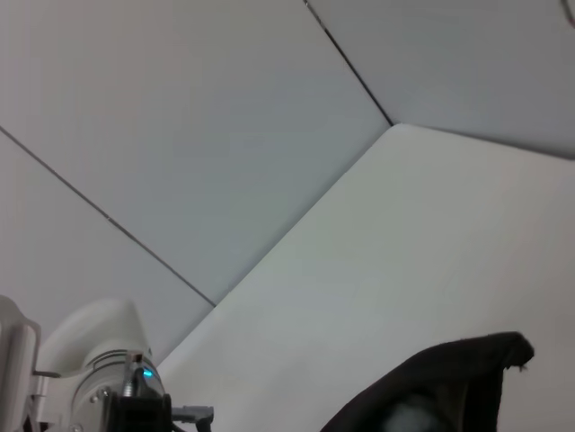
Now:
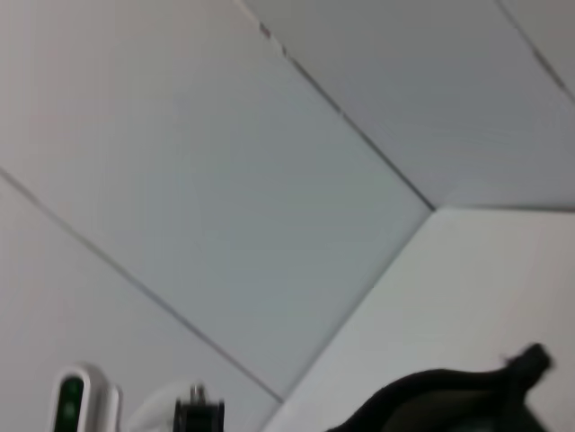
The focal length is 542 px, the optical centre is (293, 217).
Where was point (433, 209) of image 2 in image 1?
[391, 124]
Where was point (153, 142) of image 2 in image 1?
[83, 8]
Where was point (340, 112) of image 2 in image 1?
out of view
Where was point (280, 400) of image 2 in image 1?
[213, 304]
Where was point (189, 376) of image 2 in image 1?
[115, 276]
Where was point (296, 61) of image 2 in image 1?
out of view
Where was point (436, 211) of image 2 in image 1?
[393, 127]
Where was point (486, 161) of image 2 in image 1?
[462, 86]
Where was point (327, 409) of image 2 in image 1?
[260, 322]
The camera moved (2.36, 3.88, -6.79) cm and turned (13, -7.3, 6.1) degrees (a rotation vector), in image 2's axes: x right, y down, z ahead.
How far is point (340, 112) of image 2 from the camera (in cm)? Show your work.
Match in image 1: out of view, so can't triangulate
Depth by eye ≈ 87.3 cm
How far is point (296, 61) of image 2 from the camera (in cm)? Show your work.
Match in image 1: out of view, so can't triangulate
Depth by eye ≈ 84.6 cm
